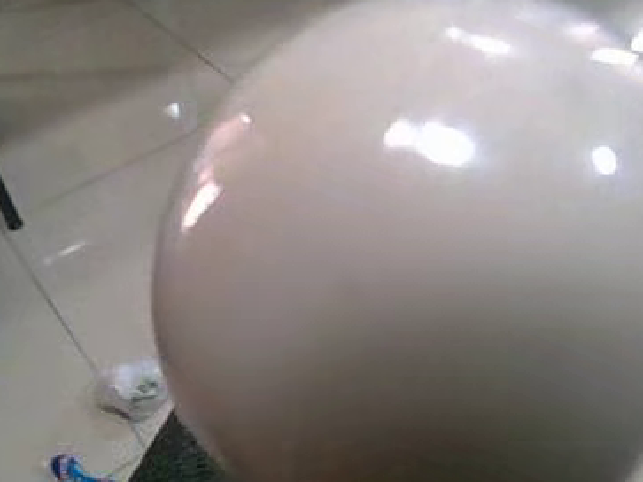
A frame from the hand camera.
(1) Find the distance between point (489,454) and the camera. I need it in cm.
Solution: 5.6cm
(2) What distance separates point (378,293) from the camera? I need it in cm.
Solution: 5.5cm
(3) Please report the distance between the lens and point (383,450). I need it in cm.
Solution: 5.6cm
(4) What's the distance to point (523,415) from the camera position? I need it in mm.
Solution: 56mm
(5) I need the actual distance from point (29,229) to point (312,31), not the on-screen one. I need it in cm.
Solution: 118.1cm
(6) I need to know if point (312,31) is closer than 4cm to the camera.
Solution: no
